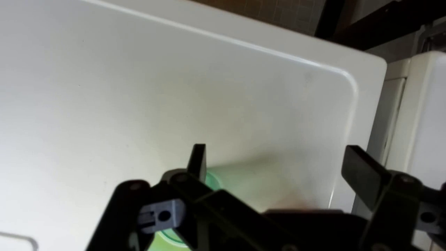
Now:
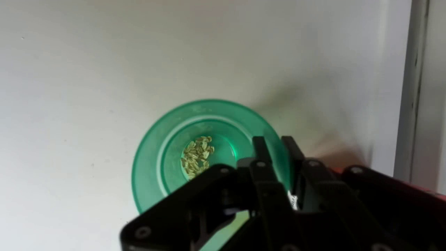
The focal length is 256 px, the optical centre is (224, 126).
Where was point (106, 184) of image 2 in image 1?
hidden
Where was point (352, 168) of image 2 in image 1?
on the gripper
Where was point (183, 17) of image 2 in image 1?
[192, 89]
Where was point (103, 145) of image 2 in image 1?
[115, 173]
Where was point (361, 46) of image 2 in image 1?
[330, 128]
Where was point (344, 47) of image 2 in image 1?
[316, 127]
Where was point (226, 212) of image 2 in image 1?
on the gripper
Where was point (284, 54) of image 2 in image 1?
[265, 126]
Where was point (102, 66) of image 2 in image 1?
[127, 115]
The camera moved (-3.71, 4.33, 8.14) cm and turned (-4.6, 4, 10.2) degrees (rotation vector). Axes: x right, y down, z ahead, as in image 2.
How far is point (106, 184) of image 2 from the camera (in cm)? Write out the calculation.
In image 1: hidden, so can't triangulate
Depth ≈ 26.5 cm
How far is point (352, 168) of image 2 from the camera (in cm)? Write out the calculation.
In image 1: it moves with the camera, so can't triangulate
Depth ≈ 12.2 cm
